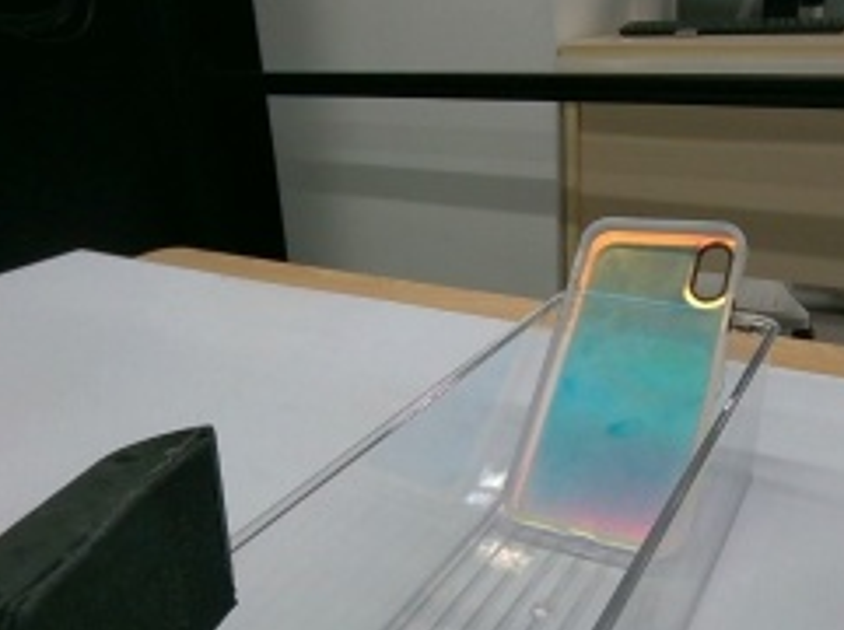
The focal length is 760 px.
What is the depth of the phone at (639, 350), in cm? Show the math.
Actual size ~ 14.4 cm
Opposite edges: (586, 536), (677, 223)
Apparent size = sqrt((677 - 586)**2 + (536 - 223)**2) = 326 px
Distance from the camera = focal length * actual size / apparent size = 760 * 14.4 / 326 = 33.6 cm
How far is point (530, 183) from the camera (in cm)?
156.2
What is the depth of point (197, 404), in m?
0.422
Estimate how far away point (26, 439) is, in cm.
39.1
